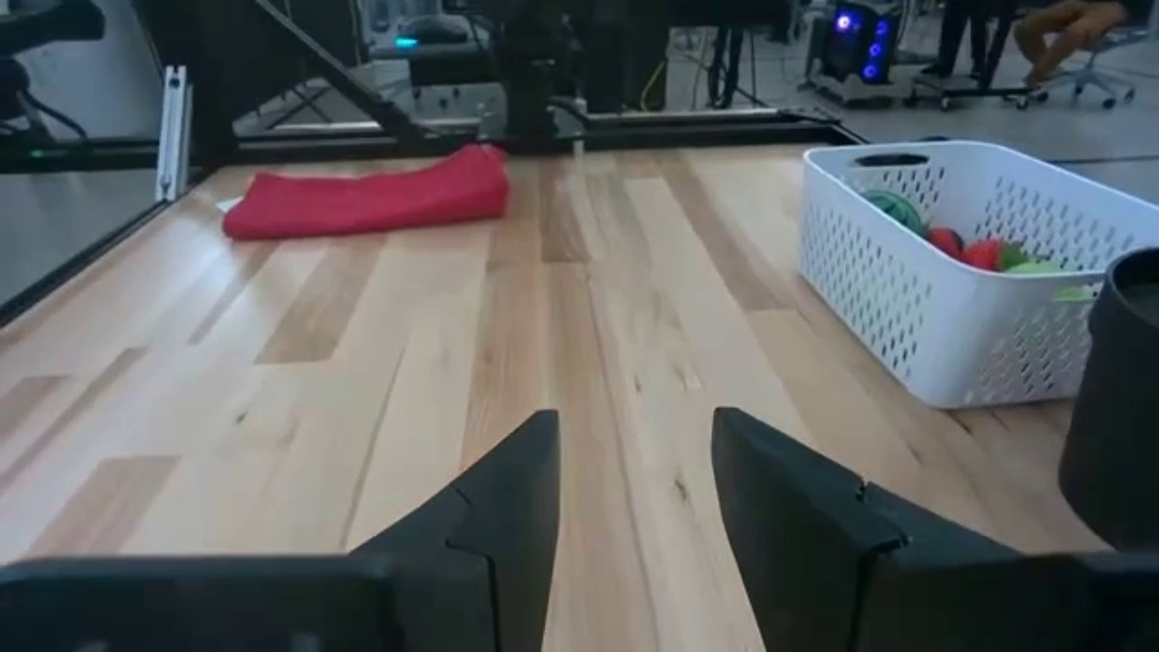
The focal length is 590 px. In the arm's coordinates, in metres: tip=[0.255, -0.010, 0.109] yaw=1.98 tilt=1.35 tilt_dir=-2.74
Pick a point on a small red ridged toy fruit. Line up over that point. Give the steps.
Small red ridged toy fruit: pixel (991, 254)
Going straight down, the gripper lands: below the image
Error right in the image ≈ 0.261 m
Error up in the image ≈ 0.270 m
Image right, in the arm's axes = (cos(yaw), sin(yaw)) = (cos(1.98), sin(1.98)) = (-0.398, 0.917)
Image up, in the arm's axes = (-sin(yaw), cos(yaw)) = (-0.917, -0.398)
Move = error right * image right + error up * image up = 0.261 * (-0.398, 0.917) + 0.270 * (-0.917, -0.398) = (-0.351, 0.132) m
Goal = tip + move = (0.255, -0.010) + (-0.351, 0.132) = (-0.096, 0.122) m
Distance to move = sqrt((-0.351)^2 + 0.132^2) = 0.375 m
Already lined up (within 0.02 m)? 0.375 >= 0.02, so no
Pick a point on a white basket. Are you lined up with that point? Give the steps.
White basket: pixel (971, 332)
Going straight down, the gripper lands: below the image
Error right in the image ≈ 0.180 m
Error up in the image ≈ 0.156 m
Image right, in the arm's axes = (cos(yaw), sin(yaw)) = (cos(1.98), sin(1.98)) = (-0.398, 0.917)
Image up, in the arm's axes = (-sin(yaw), cos(yaw)) = (-0.917, -0.398)
Move = error right * image right + error up * image up = 0.180 * (-0.398, 0.917) + 0.156 * (-0.917, -0.398) = (-0.215, 0.103) m
Goal = tip + move = (0.255, -0.010) + (-0.215, 0.103) = (0.040, 0.093) m
Distance to move = sqrt((-0.215)^2 + 0.103^2) = 0.238 m
Lined up (within 0.02 m)? 0.238 >= 0.02, so no
